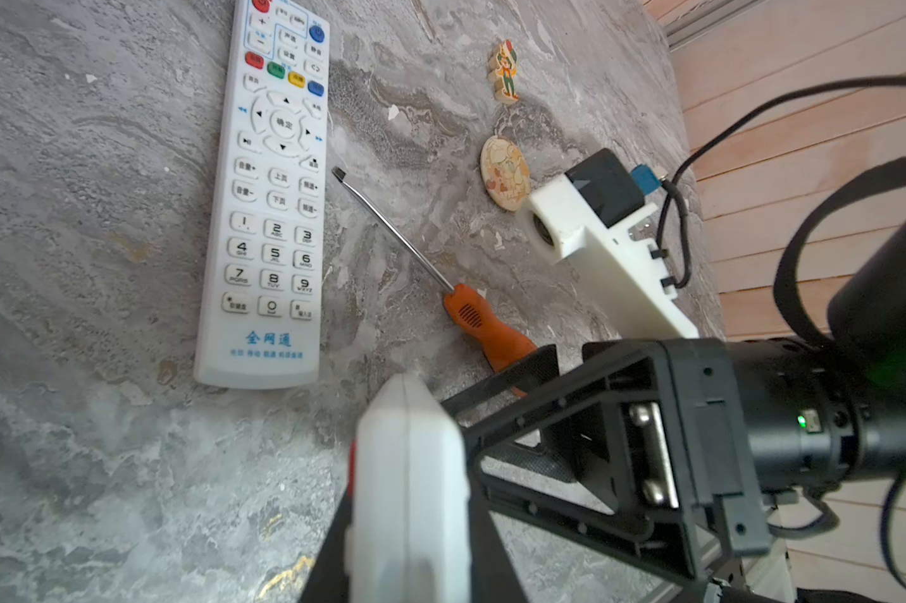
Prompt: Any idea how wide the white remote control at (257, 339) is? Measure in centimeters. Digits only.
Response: 4.7

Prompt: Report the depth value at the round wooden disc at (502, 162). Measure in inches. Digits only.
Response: 13.0

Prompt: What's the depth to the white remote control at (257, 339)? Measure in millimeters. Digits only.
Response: 170

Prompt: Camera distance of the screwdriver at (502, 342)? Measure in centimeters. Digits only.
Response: 26.3

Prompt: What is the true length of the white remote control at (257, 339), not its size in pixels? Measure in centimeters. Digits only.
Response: 18.0

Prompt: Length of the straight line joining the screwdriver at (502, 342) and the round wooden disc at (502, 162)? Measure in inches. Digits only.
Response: 5.4

